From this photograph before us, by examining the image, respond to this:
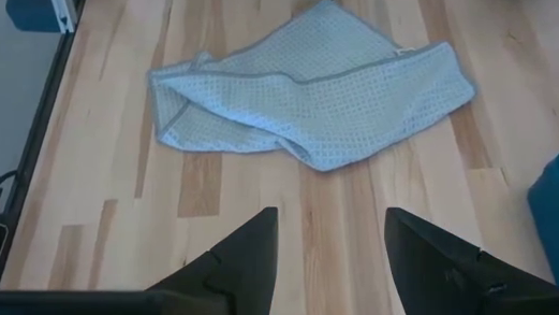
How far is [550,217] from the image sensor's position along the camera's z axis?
296mm

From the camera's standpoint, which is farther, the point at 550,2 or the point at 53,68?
the point at 53,68

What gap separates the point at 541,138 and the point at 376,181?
187 mm

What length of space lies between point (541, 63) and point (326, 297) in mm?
372

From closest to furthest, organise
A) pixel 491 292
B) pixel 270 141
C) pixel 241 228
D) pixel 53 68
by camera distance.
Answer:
1. pixel 491 292
2. pixel 241 228
3. pixel 270 141
4. pixel 53 68

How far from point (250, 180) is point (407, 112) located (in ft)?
0.641

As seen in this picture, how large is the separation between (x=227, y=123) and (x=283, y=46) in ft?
0.433

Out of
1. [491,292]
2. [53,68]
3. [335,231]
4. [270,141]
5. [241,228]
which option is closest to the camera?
[491,292]

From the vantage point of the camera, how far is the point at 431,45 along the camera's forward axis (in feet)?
1.376

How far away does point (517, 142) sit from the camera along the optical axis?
0.362 m

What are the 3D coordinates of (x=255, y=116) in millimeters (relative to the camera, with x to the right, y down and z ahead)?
(-26, -46, 401)

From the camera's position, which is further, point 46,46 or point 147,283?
point 46,46

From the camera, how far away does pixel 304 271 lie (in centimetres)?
33.6

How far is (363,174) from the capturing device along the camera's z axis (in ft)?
1.217

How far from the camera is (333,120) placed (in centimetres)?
40.4

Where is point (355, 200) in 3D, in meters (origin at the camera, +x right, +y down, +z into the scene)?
(0.080, 0.045, 0.360)

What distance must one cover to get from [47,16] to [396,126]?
54.1 cm

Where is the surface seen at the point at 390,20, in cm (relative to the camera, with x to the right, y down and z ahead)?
(14.9, -18.3, 46.1)

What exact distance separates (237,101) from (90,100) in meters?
0.207

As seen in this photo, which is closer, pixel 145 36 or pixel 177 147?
pixel 177 147

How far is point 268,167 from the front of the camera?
1.280ft

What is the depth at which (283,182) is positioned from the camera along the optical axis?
1.246 feet

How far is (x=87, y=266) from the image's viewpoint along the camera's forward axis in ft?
1.211
